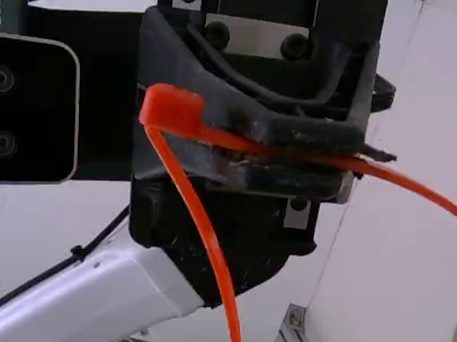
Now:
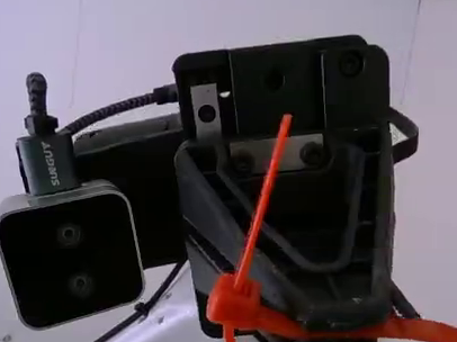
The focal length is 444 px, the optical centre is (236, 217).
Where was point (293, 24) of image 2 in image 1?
hidden
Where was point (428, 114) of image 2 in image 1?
[410, 121]
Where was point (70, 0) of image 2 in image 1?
out of view
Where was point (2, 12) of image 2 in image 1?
out of view
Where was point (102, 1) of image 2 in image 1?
out of view
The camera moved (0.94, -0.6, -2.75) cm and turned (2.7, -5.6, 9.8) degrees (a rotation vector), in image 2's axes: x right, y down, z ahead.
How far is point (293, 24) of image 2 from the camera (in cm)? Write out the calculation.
In image 1: hidden, so can't triangulate
Depth by eye ≈ 79.5 cm
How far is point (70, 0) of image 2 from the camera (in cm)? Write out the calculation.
In image 1: out of view, so can't triangulate
Depth by eye ≈ 76.4 cm
